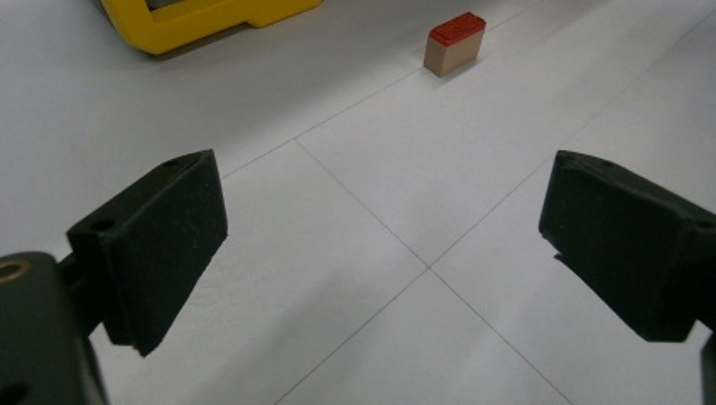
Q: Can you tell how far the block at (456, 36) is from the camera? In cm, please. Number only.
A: 21
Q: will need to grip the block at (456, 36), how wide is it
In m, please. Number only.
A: 0.04
